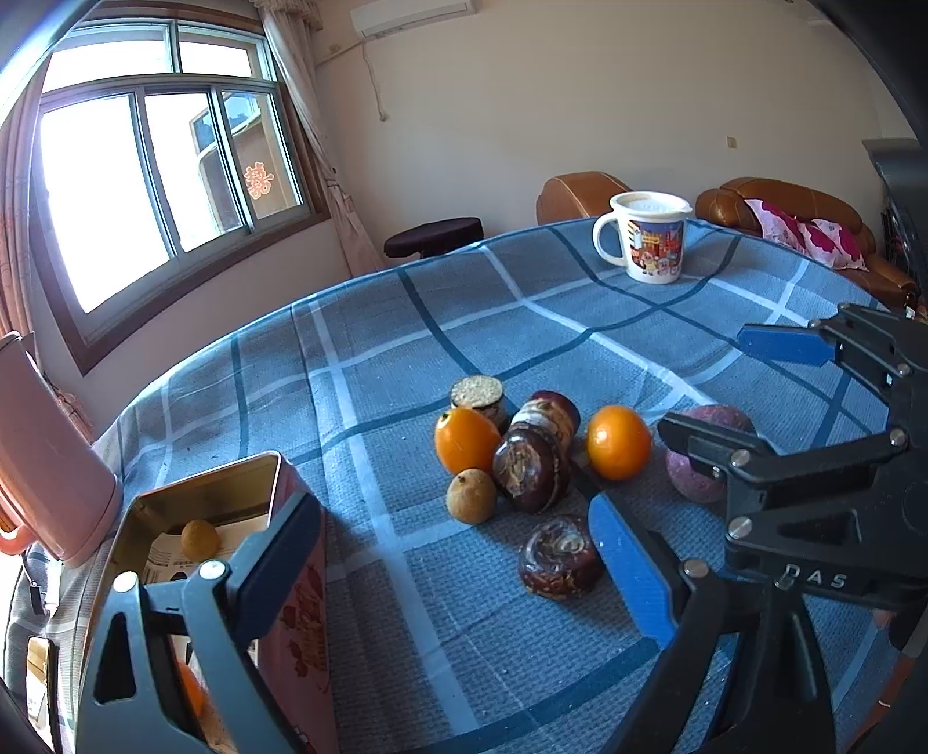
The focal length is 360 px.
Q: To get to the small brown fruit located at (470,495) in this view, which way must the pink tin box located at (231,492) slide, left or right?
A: Right.
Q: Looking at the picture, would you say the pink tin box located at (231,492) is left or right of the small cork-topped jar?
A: Left.
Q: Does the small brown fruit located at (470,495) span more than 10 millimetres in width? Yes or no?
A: Yes.
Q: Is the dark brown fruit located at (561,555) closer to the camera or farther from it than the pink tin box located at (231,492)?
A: Closer.
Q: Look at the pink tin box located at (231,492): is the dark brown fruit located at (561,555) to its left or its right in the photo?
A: Right.
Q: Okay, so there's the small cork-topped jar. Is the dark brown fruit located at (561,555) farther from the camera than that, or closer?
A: Closer.
